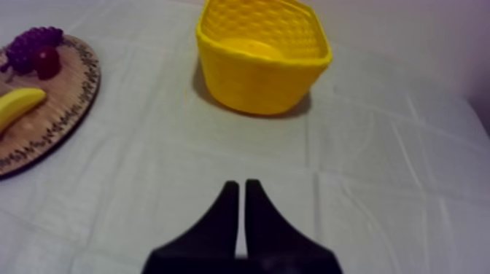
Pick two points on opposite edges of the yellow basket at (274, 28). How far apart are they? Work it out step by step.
Actual span ≈ 16.6 cm
Opposite edges: (200, 57), (332, 57)
Apparent span = 332 − 200 = 132 px
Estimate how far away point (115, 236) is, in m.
0.249
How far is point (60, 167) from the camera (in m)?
0.274
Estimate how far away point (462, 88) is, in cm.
65.3
